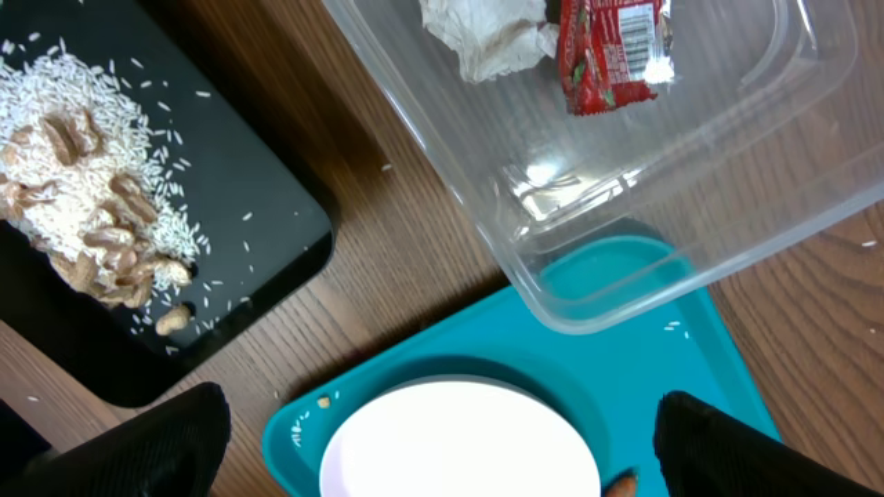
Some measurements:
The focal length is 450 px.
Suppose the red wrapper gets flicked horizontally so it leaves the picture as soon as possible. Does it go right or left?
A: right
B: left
A
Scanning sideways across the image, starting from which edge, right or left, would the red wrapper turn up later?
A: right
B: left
B
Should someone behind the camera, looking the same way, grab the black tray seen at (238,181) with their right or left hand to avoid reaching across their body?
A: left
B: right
A
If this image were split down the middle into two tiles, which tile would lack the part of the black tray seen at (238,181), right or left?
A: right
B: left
A
